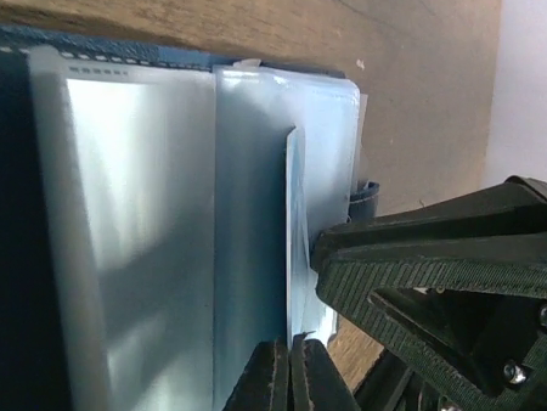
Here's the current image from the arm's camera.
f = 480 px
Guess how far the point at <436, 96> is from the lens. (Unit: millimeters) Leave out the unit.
321
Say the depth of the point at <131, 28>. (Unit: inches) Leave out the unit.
3.5
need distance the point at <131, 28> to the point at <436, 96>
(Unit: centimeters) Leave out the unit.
27.2
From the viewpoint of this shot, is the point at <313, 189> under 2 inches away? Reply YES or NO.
NO
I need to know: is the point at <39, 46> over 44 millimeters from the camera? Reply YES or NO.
YES
